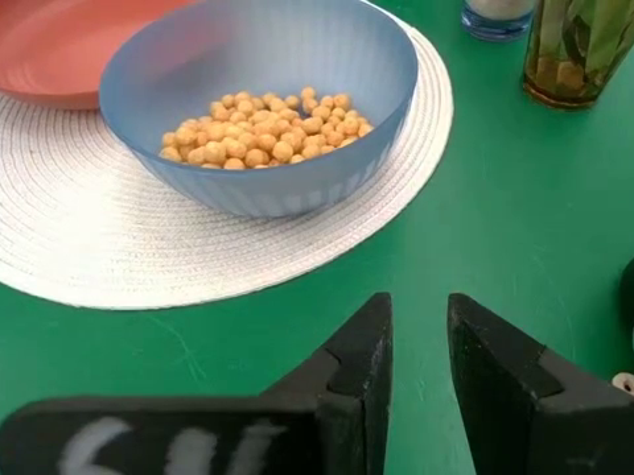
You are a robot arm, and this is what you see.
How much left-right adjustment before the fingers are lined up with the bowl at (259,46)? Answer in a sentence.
The off-center distance of the bowl at (259,46) from the gripper centerline is 94 mm to the left.

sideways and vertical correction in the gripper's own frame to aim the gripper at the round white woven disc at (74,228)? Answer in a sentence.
To center the round white woven disc at (74,228) on the tool axis, the gripper moves 193 mm to the left and 28 mm down.

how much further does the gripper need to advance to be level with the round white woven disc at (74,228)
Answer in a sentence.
The approach depth from the fingertips to the round white woven disc at (74,228) is about 145 mm.

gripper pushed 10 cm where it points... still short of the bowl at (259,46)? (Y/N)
Y

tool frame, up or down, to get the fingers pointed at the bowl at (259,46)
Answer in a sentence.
In the end effector's frame, pointing straight at the bowl at (259,46) requires the gripper to move up.

